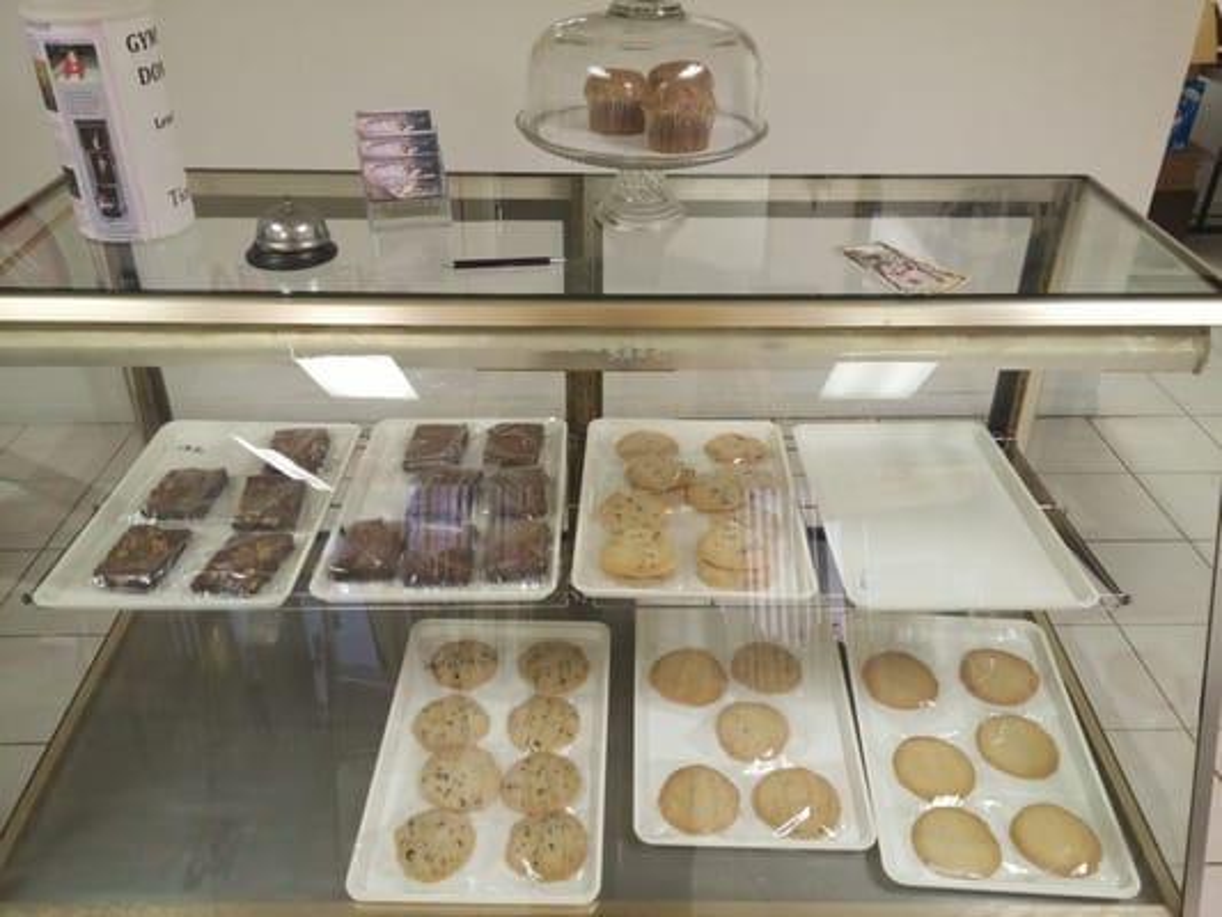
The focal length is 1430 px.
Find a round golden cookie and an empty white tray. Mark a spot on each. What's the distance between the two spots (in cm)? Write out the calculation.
Round golden cookie: at (957, 844), depth ~ 155.6 cm
Empty white tray: at (934, 521), depth ~ 165.9 cm
Gap in the image plane ~ 34.6 cm
Depth gap = 165.9 - 155.6 = 10.3 cm
Straight-line distance = sqrt(gap in the image plane**2 + depth gap**2) = sqrt(34.6**2 + 10.3**2) = 36.1 cm
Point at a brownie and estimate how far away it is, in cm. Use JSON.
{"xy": [244, 565], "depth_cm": 157.2}
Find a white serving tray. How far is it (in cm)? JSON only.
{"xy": [202, 530], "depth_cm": 161.3}
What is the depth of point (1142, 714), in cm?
167.0
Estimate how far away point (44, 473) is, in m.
1.662
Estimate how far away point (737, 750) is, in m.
1.644
